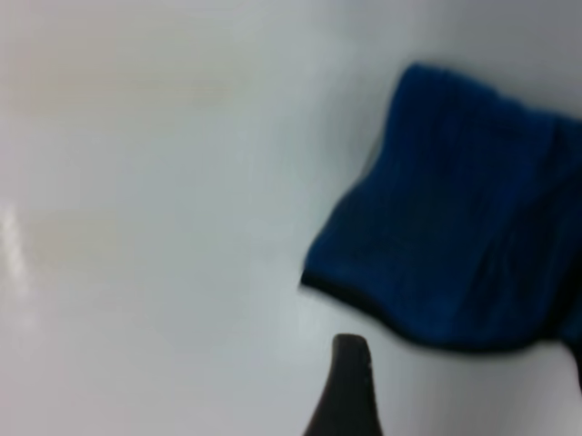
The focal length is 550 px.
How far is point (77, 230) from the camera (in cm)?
23.7
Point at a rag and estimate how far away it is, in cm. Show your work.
Location: (455, 236)
Edges: (428, 346), (520, 105)
Size in the image = √((520 - 428)² + (346 - 105)²) = 258 px
True size ≈ 10.7 cm
Depth = focal length · true size / size in the image = 550 · 10.7 / 258 = 22.8 cm
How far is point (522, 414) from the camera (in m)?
0.262
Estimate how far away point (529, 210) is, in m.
0.212
